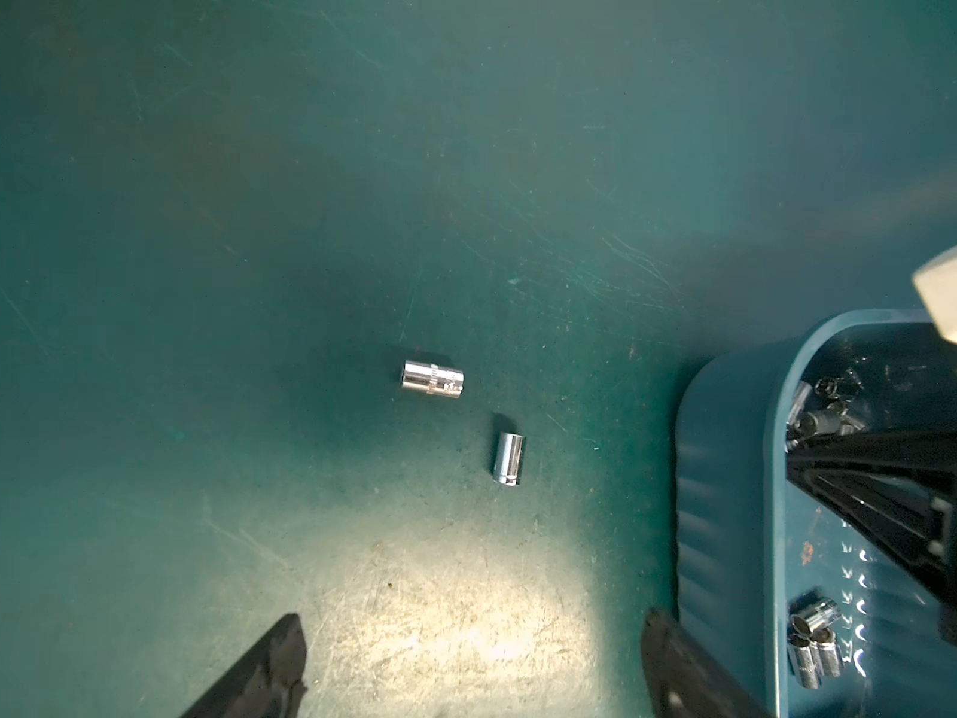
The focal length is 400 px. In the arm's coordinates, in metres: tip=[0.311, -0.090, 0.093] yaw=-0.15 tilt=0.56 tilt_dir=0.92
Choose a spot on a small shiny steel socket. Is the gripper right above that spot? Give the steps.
Small shiny steel socket: at (426, 377)
Where the gripper would land: (422, 502)
Error right in the picture ≈ 0.001 m
Error up in the picture ≈ 0.049 m
Picture right, in the arm's axes = (cos(yaw), sin(yaw)) = (cos(-0.15), sin(-0.15)) = (0.989, -0.149)
Picture up, in the arm's axes = (-sin(yaw), cos(yaw)) = (0.149, 0.989)
Move = error right × picture right + error up × picture up = 0.001 × (0.989, -0.149) + 0.049 × (0.149, 0.989) = (0.008, 0.048) m
Goal = tip + move = (0.311, -0.090) + (0.008, 0.048) = (0.319, -0.042) m
Length of the move = √(0.008² + 0.048²) = 0.049 m
Lined up (within 0.02 m)? 0.049 ≥ 0.02, so no
